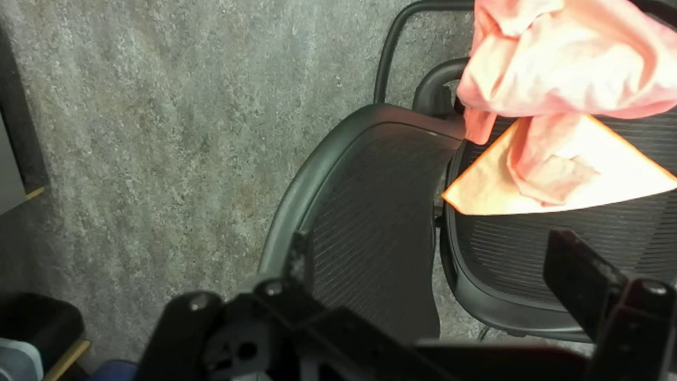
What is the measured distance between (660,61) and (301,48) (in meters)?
0.959

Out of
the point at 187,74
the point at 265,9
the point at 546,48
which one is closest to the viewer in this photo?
the point at 546,48

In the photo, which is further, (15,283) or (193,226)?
(15,283)

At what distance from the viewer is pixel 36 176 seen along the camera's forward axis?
1.733 m

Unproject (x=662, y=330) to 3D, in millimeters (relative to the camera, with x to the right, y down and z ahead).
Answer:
(68, 29, 90)

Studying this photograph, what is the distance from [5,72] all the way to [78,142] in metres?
0.328

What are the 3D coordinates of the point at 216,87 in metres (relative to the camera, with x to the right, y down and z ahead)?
(-0.385, -0.327, 1.364)

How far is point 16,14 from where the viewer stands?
55.83 inches

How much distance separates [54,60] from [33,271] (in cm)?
109.4

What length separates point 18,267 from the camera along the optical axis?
203.8 cm

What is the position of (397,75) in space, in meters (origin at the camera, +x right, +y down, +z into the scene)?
(0.168, -0.328, 1.230)

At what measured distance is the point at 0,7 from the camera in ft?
4.658

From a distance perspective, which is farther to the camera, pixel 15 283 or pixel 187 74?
pixel 15 283

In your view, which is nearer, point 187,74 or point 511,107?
point 511,107

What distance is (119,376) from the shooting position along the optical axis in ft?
7.058

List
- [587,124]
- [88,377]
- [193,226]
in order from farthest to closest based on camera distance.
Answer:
[88,377] → [193,226] → [587,124]

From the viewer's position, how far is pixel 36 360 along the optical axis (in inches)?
73.93

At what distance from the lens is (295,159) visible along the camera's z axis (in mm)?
1421

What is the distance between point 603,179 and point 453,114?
32.6 cm

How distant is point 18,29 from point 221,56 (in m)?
0.730

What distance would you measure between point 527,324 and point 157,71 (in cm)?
127.9

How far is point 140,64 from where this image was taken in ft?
4.579

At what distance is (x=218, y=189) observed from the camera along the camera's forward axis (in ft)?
5.072
